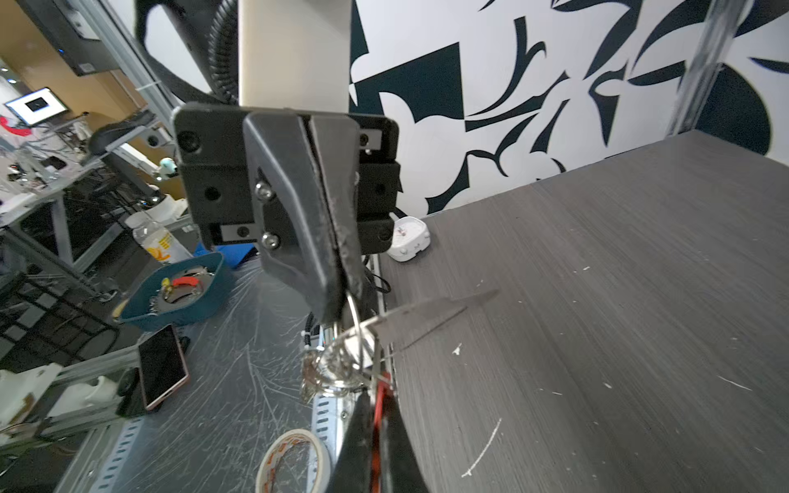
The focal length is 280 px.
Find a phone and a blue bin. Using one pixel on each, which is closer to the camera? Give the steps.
Phone: at (162, 363), depth ~ 53.8 cm
Blue bin: at (135, 315), depth ~ 64.9 cm
Compare the depths: 53.8 < 64.9
Closer to the camera: phone
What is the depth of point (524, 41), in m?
0.52
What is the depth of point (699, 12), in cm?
51.6
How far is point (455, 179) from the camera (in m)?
0.68
